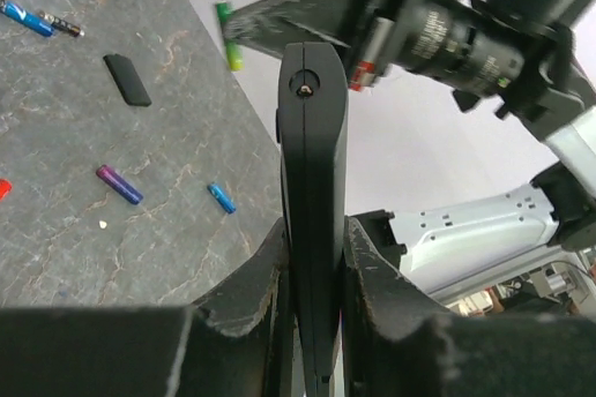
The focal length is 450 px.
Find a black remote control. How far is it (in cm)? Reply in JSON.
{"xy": [127, 80], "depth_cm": 47.0}
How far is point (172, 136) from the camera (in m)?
0.504
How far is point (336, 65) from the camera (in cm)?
8.7
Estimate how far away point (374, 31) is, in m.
0.278
